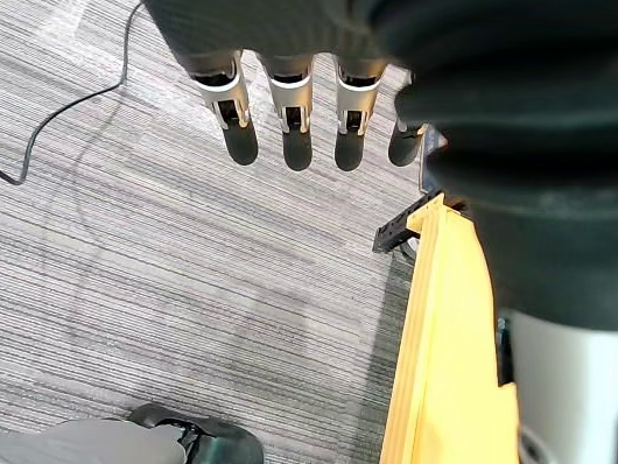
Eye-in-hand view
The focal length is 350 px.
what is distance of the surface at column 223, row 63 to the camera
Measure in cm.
11.5 centimetres.
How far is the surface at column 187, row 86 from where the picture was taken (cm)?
67.6 centimetres.
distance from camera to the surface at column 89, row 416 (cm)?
49.5 centimetres.
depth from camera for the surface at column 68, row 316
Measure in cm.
52.0 centimetres.
